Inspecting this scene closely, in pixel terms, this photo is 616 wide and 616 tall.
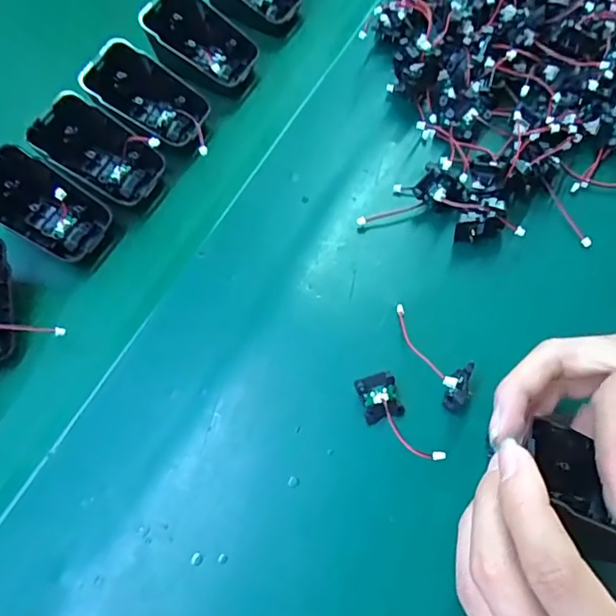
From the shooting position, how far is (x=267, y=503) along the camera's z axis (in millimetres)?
267

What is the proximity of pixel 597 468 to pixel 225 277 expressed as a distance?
218mm

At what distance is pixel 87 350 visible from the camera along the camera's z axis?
1.071ft

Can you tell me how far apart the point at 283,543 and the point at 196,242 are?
7.13 inches

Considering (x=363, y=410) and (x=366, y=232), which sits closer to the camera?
(x=363, y=410)

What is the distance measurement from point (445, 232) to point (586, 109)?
11.8cm

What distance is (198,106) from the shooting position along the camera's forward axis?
1.235 feet

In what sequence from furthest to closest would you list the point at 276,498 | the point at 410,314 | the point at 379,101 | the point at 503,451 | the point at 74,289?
the point at 379,101
the point at 74,289
the point at 410,314
the point at 276,498
the point at 503,451

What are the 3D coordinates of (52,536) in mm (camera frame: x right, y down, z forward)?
(-124, 112, 268)

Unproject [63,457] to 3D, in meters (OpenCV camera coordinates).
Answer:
(-0.124, 0.078, 0.286)

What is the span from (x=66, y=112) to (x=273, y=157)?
12.5 cm

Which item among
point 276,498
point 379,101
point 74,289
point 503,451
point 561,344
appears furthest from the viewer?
point 379,101

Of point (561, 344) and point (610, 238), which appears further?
point (610, 238)

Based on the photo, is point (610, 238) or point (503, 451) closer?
point (503, 451)

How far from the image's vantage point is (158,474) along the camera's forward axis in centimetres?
27.6

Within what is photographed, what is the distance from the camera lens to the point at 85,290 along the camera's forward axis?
34.2 cm

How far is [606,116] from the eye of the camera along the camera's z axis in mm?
333

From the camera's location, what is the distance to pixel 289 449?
0.915 feet

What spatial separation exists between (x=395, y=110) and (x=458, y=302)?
5.72 inches

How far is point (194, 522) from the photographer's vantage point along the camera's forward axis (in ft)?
0.868

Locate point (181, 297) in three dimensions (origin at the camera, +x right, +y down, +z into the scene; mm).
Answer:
(-72, -5, 323)

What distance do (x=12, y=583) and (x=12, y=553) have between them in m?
0.014

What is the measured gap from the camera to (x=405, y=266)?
12.59 inches
